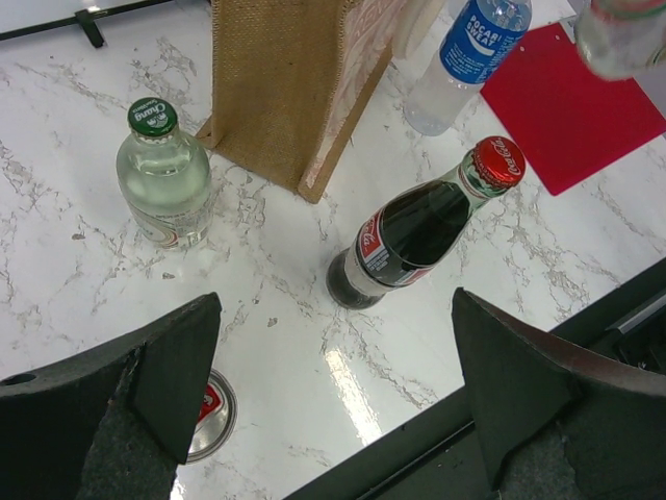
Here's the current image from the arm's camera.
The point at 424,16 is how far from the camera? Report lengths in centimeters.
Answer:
approximately 41.8 cm
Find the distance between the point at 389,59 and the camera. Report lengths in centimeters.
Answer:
approximately 52.9 cm
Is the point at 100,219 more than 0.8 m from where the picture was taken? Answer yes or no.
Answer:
no
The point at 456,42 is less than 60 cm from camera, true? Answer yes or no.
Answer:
yes
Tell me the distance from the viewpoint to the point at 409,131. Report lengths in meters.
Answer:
approximately 0.504 m
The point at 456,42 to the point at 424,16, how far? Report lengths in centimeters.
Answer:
approximately 5.1 cm
